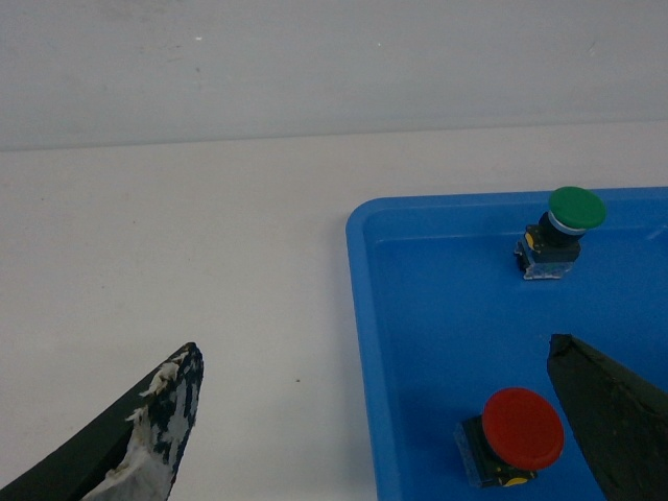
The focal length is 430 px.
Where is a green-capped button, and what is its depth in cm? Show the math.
Position in the image: (576, 208)
Edge pixels: (550, 208), (604, 208)
Span in pixels = 604 - 550 = 54 px
Actual span ≈ 3.8 cm
Distance from the camera = focal length · actual span / span in pixels = 430 · 3.8 / 54 = 30.3 cm
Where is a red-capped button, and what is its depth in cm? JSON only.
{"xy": [523, 428], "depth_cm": 19.9}
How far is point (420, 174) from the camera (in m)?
0.416
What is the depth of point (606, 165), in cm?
43.6
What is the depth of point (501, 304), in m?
0.326
